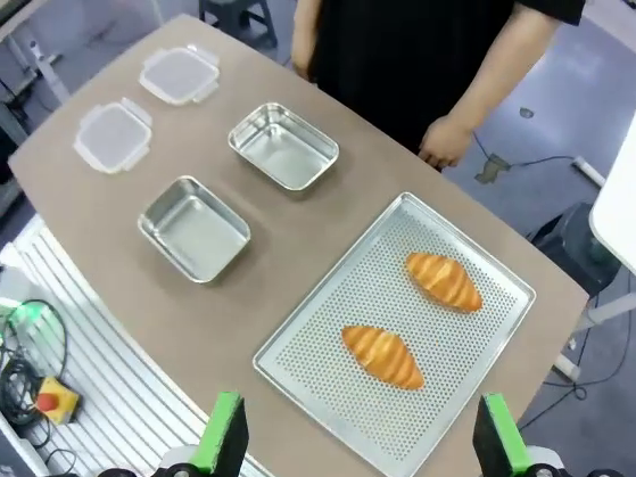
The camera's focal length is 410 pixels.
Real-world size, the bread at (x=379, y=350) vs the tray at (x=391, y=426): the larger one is the tray.
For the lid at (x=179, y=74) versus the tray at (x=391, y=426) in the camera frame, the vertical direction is up.
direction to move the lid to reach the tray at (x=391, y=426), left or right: right
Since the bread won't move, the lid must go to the right in the image to meet it.
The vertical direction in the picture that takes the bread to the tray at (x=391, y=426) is down.
